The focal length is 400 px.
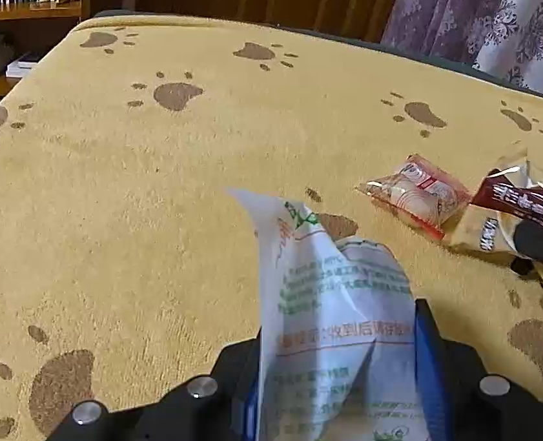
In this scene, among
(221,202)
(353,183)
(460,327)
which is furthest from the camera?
(353,183)

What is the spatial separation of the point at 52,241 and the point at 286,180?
147 mm

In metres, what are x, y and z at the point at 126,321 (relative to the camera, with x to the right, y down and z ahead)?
(-0.068, 0.046, 0.171)

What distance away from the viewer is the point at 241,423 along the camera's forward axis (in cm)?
7.4

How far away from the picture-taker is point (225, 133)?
0.902 feet

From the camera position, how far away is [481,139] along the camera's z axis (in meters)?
0.33

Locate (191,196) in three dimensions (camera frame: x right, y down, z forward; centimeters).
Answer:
(-4.7, -1.4, 23.0)

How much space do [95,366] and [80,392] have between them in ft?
0.05

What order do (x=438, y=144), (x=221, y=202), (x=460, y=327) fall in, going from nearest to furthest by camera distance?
(x=460, y=327), (x=221, y=202), (x=438, y=144)

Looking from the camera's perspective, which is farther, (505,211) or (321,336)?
(505,211)

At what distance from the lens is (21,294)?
16.9 centimetres

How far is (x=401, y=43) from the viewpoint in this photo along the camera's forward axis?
2.955 ft

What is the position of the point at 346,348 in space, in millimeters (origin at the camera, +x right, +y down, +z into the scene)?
(17, 31, 92)

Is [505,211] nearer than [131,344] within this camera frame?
No

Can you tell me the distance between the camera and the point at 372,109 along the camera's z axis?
1.087ft

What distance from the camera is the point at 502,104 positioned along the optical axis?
40.4 cm

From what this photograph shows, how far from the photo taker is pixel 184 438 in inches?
2.61

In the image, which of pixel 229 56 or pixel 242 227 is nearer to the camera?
pixel 242 227

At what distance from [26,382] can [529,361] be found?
25.3 cm

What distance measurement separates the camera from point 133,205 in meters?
0.22

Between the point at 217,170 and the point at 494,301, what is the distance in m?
0.19

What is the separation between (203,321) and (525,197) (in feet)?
0.59

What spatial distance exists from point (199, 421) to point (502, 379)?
65mm
